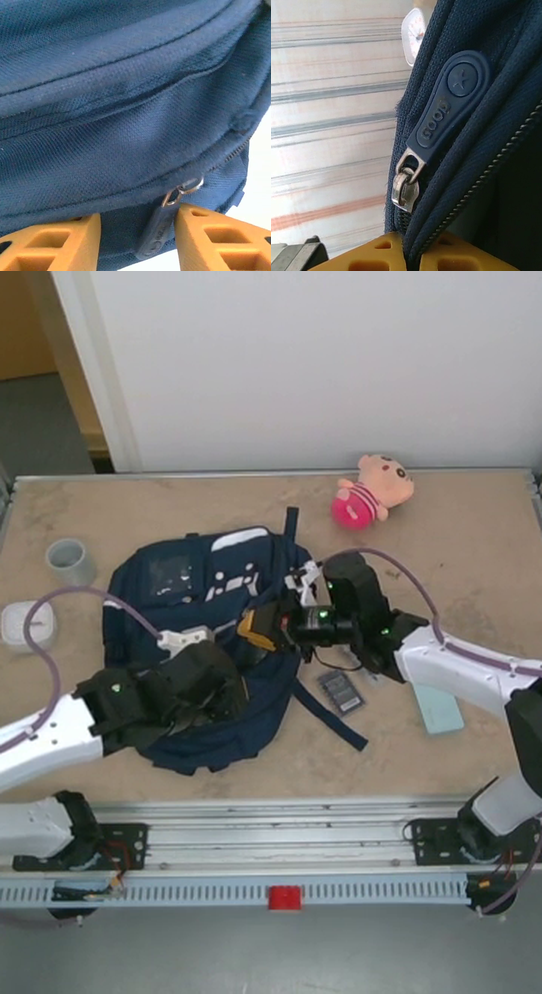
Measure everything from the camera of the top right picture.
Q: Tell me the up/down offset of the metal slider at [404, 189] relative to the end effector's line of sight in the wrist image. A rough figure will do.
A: 0.03 metres up
